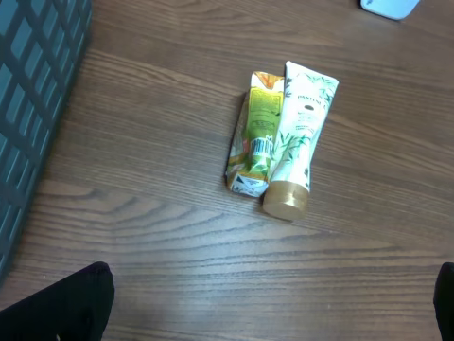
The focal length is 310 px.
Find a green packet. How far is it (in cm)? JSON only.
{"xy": [252, 151], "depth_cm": 31.1}
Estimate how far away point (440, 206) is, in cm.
42.7
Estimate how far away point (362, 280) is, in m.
0.36
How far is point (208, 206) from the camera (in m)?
0.34
